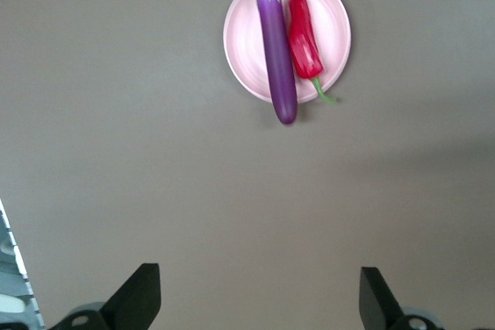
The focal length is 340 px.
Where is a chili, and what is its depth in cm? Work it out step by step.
Location: (304, 35)
Endpoints: (292, 54), (317, 47)
Span in the image = sqrt((317 - 292)^2 + (54 - 47)^2) = 26 px
Actual span: about 3.8 cm
Distance = focal length * actual span / span in the image = 340 * 3.8 / 26 = 49.7 cm
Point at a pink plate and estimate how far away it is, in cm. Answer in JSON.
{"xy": [333, 19], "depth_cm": 52.7}
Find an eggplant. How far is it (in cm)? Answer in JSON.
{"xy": [276, 50], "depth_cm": 49.7}
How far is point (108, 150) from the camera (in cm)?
63.5
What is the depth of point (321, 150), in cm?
58.4
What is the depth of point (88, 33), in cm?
59.1
